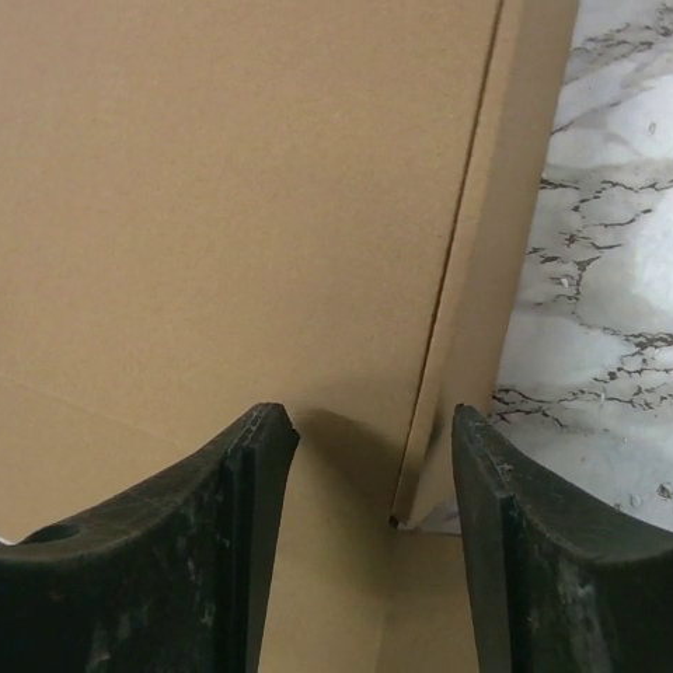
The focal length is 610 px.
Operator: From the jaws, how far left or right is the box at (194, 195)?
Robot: left 4.9 centimeters
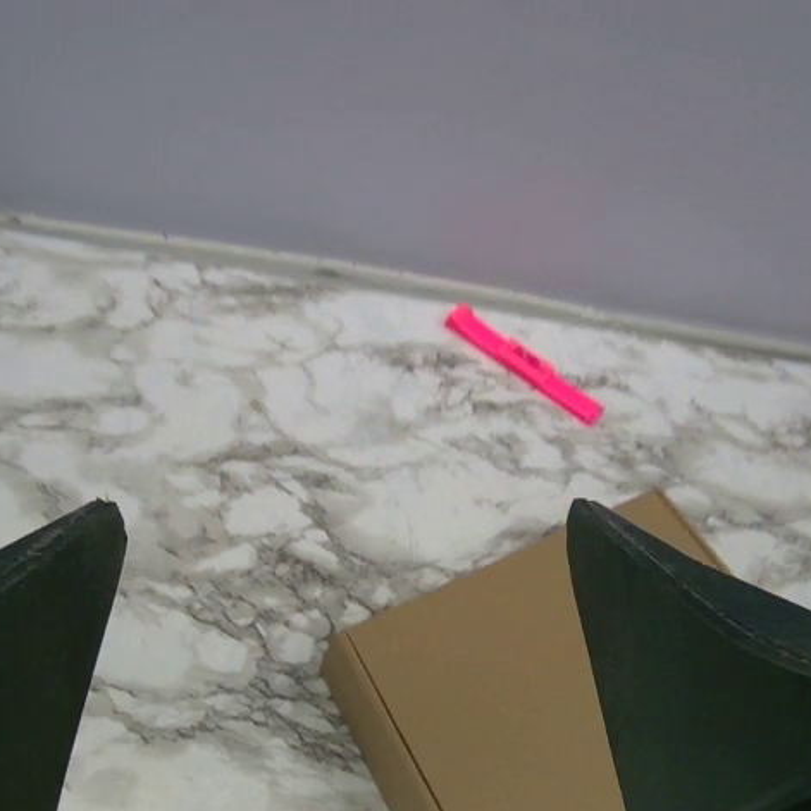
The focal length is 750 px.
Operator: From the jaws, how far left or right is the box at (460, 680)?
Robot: right 5.2 centimeters
